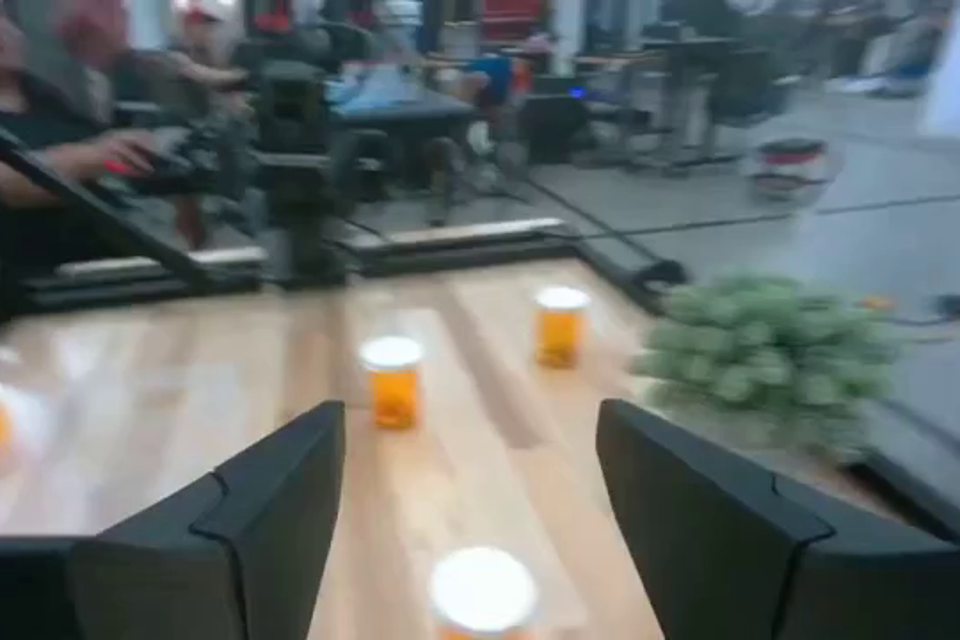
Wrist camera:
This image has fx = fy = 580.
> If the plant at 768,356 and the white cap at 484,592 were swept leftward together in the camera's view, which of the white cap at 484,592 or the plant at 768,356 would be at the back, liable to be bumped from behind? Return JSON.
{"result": "the plant"}
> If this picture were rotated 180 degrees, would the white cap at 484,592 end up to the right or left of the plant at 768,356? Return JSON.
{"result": "right"}
